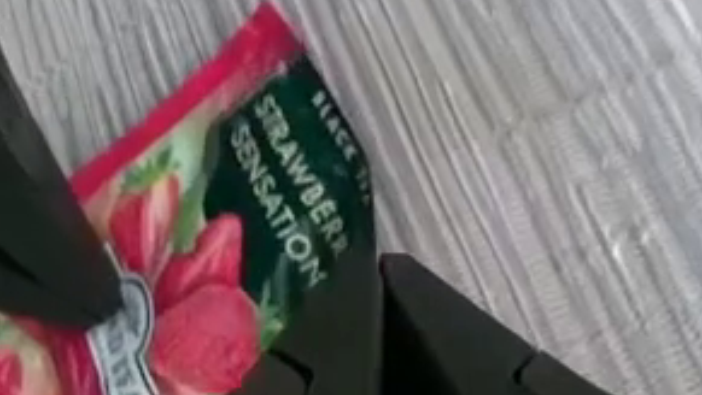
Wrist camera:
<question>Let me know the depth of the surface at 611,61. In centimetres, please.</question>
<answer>Depth: 12.2 centimetres.</answer>
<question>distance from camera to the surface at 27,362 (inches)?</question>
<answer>Maybe 6.0 inches.</answer>
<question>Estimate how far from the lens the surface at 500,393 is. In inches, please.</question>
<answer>2.6 inches.</answer>
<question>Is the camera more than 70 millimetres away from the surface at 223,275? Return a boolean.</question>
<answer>true</answer>
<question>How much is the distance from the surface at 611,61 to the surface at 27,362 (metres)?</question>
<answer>I get 0.120 metres.</answer>
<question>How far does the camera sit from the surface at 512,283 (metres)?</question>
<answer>Estimated at 0.123 metres.</answer>
